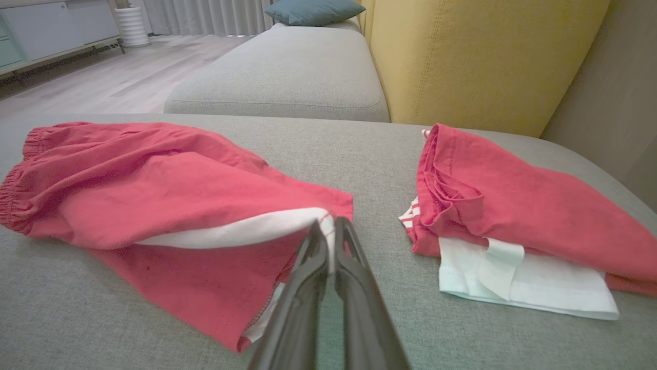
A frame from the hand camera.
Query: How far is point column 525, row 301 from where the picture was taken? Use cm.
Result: 17.5 cm
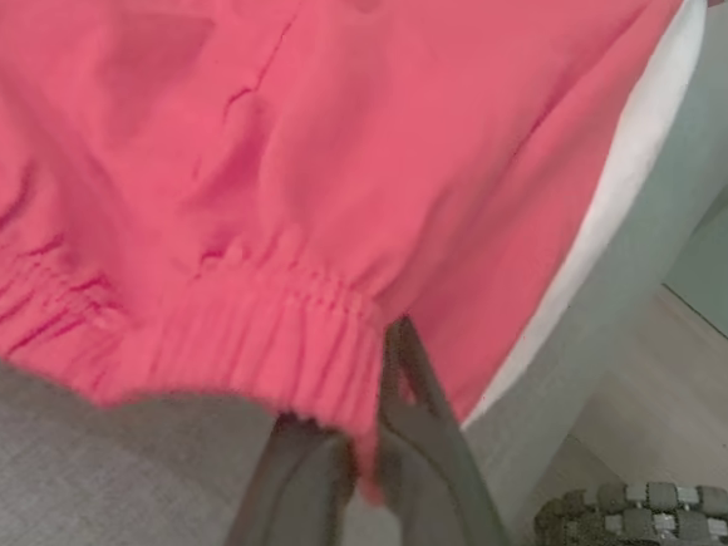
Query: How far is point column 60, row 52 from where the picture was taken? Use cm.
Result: 17.3 cm
